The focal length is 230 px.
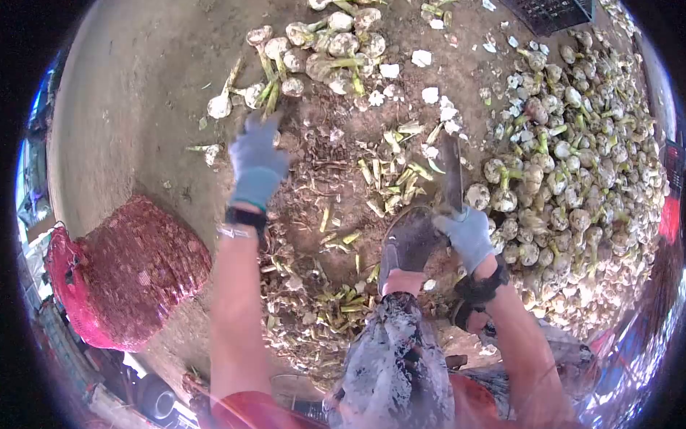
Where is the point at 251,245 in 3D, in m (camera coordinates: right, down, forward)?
(-0.129, 0.043, 0.297)

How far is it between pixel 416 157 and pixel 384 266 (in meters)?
0.247

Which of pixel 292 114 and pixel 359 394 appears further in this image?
pixel 292 114

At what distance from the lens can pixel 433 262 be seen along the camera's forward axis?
52.2 cm

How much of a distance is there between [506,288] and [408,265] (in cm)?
23.8

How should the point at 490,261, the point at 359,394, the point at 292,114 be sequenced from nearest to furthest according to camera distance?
the point at 359,394
the point at 490,261
the point at 292,114

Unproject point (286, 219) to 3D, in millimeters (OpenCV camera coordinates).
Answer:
(-129, 11, 504)

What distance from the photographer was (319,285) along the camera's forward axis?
0.534 m

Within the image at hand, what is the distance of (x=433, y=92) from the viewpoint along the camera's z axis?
0.375 meters

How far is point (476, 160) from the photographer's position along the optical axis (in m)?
0.426

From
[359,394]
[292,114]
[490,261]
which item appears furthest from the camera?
[292,114]

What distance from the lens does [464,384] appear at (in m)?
0.286

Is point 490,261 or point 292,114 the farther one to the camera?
point 292,114

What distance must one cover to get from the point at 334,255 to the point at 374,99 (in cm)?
35.7

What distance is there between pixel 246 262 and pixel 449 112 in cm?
44.9

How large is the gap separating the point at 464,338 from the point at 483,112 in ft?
2.338

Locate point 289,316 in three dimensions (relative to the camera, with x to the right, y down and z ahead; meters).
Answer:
(-0.148, 0.272, 0.545)

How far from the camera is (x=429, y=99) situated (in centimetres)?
38.3

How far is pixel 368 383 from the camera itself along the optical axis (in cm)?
16.9

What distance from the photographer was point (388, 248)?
466mm

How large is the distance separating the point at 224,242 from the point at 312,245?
267mm

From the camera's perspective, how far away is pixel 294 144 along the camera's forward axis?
0.444m
